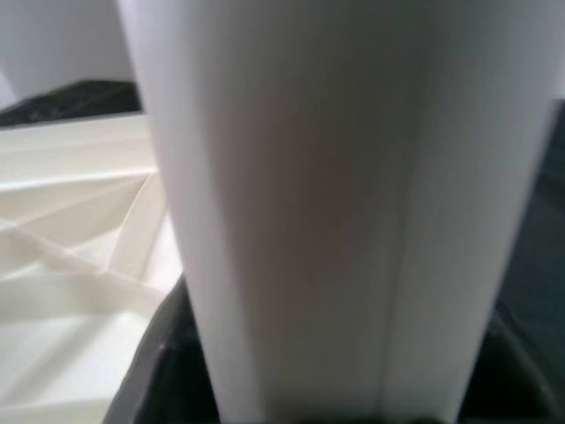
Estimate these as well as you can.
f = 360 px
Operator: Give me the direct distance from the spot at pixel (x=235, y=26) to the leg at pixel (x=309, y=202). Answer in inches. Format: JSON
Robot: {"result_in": 1.0}
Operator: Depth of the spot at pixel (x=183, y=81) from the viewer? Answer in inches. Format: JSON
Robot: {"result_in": 1.9}
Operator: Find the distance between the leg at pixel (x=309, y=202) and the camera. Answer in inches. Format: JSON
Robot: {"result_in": 2.0}
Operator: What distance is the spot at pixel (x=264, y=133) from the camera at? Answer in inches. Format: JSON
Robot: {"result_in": 1.9}
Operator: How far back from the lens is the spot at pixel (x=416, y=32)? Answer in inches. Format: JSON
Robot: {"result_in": 1.7}
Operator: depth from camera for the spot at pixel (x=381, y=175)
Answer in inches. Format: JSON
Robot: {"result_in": 1.9}
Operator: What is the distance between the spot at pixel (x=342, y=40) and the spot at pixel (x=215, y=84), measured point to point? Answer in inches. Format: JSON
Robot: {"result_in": 0.7}
